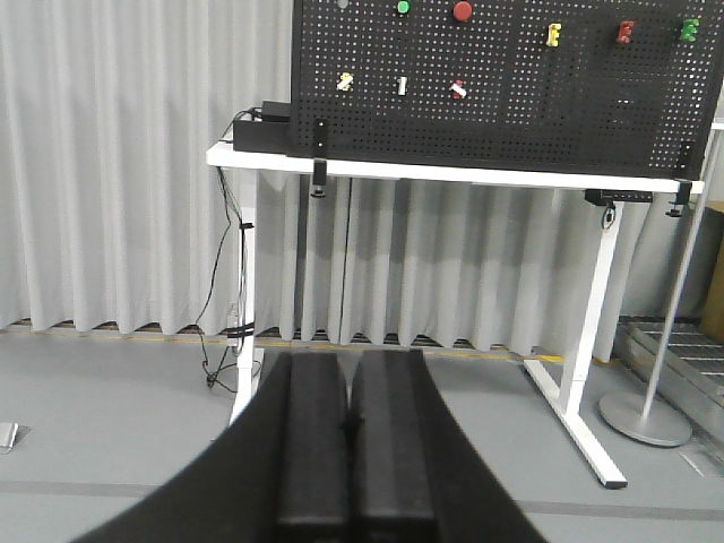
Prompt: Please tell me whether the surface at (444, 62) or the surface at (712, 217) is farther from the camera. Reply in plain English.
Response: Given the surface at (444, 62) and the surface at (712, 217), the farther one from the lens is the surface at (712, 217).

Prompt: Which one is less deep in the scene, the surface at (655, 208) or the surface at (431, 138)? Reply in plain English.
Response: When the surface at (655, 208) and the surface at (431, 138) are compared by distance to the camera, the closer is the surface at (431, 138).

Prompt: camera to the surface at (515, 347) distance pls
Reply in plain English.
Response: The surface at (515, 347) is at a depth of 2.22 m.

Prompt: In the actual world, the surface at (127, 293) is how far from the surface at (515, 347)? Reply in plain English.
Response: The real-world distance between the surface at (127, 293) and the surface at (515, 347) is approximately 1.51 m.

